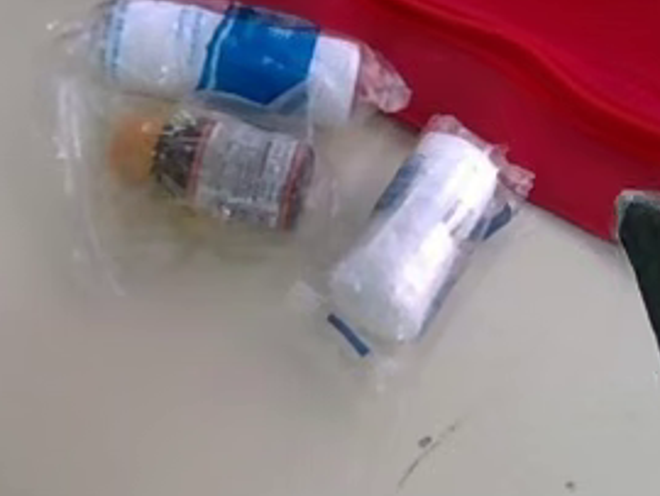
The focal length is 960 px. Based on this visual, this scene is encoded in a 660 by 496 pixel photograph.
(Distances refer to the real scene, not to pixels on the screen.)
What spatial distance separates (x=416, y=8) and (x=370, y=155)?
0.06 metres

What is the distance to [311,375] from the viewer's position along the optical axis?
0.875 feet

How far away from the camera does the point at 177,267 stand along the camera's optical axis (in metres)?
0.28

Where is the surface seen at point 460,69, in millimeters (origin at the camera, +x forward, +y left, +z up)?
(336, -45, 63)

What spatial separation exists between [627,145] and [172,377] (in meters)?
0.17

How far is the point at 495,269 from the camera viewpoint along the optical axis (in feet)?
0.98

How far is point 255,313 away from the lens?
0.900 feet

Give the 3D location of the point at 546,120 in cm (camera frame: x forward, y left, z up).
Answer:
(33.0, -7.2, 4.4)

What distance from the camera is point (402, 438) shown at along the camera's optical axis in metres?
0.26

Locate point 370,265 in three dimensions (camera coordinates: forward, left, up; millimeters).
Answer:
(268, -10, -4)

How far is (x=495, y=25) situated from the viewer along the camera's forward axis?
1.136 feet

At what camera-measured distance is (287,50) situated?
28.2 centimetres

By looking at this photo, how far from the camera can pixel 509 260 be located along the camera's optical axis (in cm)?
30.3

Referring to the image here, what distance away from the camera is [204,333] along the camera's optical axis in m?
0.27

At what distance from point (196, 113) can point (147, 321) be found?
0.221 ft

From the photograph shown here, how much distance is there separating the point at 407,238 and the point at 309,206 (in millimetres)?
41

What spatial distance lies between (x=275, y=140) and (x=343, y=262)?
42 mm

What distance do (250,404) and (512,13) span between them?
0.620 feet
